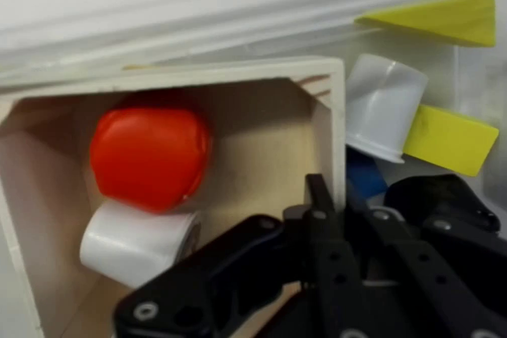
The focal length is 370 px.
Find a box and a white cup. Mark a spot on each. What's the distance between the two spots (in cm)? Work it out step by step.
Box: at (269, 101), depth ≈ 19.0 cm
White cup: at (386, 85), depth ≈ 17.9 cm
Gap in the image plane ≈ 5.6 cm
Depth gap = 19.0 - 17.9 = 1.1 cm
Total distance = √(gap in the image plane² + depth gap²) = √(5.6² + 1.1²) = 5.7 cm
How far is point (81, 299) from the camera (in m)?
0.193
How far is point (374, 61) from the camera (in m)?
0.181
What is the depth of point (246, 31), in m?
0.207
